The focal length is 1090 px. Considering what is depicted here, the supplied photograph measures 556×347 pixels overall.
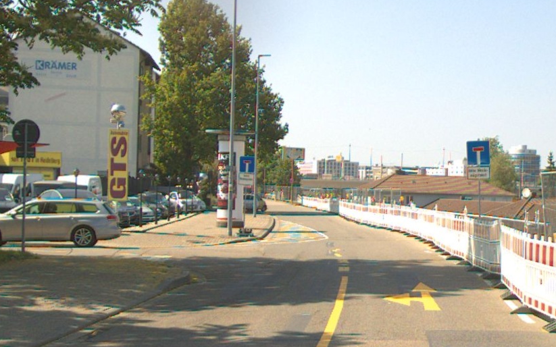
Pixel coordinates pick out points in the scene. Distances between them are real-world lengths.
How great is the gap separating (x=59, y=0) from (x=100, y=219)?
11.6 meters

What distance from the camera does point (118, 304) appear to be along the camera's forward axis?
55.3ft

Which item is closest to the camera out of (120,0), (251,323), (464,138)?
(251,323)

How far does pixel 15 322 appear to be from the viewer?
549 inches

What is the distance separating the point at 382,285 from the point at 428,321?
5.46 meters

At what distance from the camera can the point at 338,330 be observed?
13.5 meters

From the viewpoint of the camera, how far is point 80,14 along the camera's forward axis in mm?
25832

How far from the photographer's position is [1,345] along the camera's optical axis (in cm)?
1202

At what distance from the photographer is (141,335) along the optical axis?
13386 mm

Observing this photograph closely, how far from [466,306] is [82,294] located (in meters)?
5.99

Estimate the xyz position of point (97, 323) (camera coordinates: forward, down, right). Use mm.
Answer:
(14646, 1882, -2345)

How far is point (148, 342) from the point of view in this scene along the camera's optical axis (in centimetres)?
1269

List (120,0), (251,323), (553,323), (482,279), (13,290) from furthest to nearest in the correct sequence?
(120,0) → (482,279) → (13,290) → (251,323) → (553,323)

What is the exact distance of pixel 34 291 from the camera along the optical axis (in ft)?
58.0

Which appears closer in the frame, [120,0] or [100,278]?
[100,278]

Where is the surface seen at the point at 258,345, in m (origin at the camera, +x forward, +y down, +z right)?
(12.05, 1.81, -0.21)

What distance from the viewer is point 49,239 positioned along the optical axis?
3491cm

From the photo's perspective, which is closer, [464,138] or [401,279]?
[401,279]

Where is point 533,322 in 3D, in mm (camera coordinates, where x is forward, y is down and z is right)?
(14191, 1889, 3378)

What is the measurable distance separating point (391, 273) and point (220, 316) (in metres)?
8.34

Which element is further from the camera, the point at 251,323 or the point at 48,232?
the point at 48,232

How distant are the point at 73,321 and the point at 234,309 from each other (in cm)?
276

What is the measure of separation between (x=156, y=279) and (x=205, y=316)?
17.6 ft
